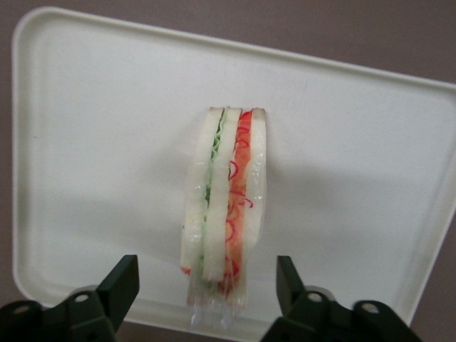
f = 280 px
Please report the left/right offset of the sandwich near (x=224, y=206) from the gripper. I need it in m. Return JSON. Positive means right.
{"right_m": 0.009}

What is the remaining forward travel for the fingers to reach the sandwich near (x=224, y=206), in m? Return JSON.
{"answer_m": 0.012}

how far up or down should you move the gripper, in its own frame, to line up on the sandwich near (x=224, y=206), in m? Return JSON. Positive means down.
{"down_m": -0.031}

